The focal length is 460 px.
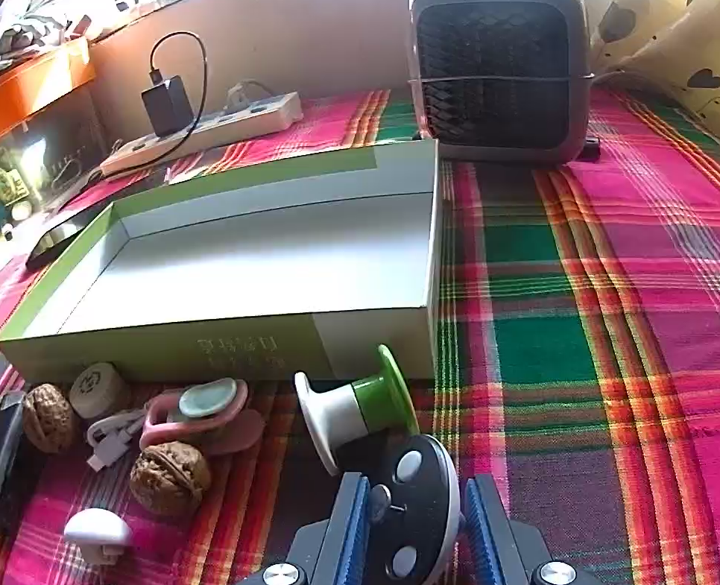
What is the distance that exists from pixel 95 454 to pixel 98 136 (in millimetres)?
661

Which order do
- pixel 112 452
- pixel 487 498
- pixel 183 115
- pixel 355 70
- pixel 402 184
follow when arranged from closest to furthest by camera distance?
1. pixel 487 498
2. pixel 112 452
3. pixel 402 184
4. pixel 183 115
5. pixel 355 70

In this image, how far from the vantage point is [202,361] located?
17.6 cm

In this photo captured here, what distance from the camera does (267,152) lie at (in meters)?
0.406

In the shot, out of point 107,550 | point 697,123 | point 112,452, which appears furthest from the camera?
point 697,123

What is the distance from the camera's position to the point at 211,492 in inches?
5.72

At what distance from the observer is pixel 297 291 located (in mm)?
222

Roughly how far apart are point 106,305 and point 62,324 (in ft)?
0.118

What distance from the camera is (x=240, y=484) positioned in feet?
0.478

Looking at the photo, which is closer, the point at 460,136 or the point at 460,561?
the point at 460,561

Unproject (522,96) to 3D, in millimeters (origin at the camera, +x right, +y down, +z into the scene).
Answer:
(95, -125, 254)

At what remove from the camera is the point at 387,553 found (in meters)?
0.098

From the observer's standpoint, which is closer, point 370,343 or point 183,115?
point 370,343

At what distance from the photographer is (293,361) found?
166 mm

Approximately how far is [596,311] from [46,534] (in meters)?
0.253

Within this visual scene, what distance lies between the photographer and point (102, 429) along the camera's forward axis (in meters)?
0.163

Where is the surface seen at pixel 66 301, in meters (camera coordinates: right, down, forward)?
(-0.195, -0.003, 0.261)

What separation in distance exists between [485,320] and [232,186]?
19.0 cm

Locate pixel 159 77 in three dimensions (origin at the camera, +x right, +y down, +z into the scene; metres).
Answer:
(-0.244, -0.266, 0.475)

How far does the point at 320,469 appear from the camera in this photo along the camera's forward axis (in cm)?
14.4

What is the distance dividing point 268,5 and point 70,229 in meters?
0.372

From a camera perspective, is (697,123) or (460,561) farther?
(697,123)

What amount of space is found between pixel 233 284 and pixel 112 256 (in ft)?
0.449
